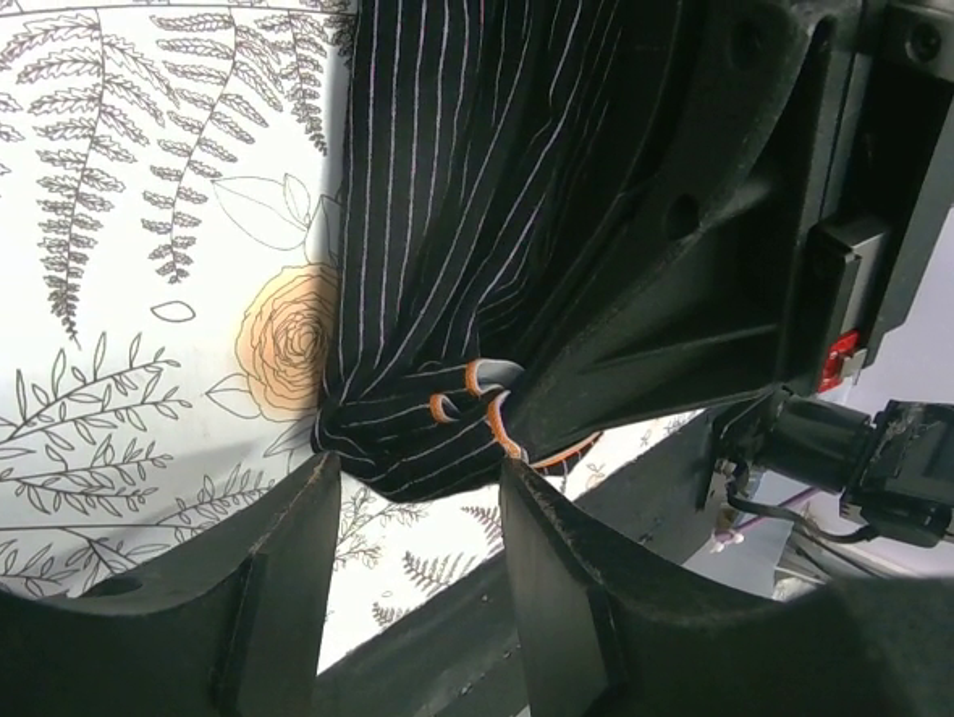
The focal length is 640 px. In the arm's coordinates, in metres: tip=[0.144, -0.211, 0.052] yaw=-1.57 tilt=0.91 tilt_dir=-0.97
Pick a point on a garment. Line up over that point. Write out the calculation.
Garment: at (477, 112)
Going straight down, the gripper lands at: (367, 445)
Error right in the image ≈ 0.031 m
Error up in the image ≈ 0.078 m
Image right, in the arm's axes = (cos(yaw), sin(yaw)) = (cos(-1.57), sin(-1.57)) = (0.001, -1.000)
Image up, in the arm's axes = (-sin(yaw), cos(yaw)) = (1.000, 0.001)
Move = error right × image right + error up × image up = 0.031 × (0.001, -1.000) + 0.078 × (1.000, 0.001) = (0.078, -0.031) m
New position = tip + move = (0.144, -0.211) + (0.078, -0.031) = (0.222, -0.242) m
Distance to move = √(0.078² + (-0.031)²) = 0.084 m
Lined up before moving (within 0.02 m)? 0.084 ≥ 0.02, so no
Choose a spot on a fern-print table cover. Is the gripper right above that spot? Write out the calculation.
Fern-print table cover: at (130, 162)
Going straight down, the gripper lands at: (367, 445)
Error right in the image ≈ -0.040 m
Error up in the image ≈ 0.069 m
Image right, in the arm's axes = (cos(yaw), sin(yaw)) = (cos(-1.57), sin(-1.57)) = (0.001, -1.000)
Image up, in the arm's axes = (-sin(yaw), cos(yaw)) = (1.000, 0.001)
Move = error right × image right + error up × image up = -0.040 × (0.001, -1.000) + 0.069 × (1.000, 0.001) = (0.069, 0.040) m
New position = tip + move = (0.144, -0.211) + (0.069, 0.040) = (0.213, -0.171) m
Distance to move = √(0.069² + 0.040²) = 0.080 m
Lined up (within 0.02 m)? 0.080 ≥ 0.02, so no
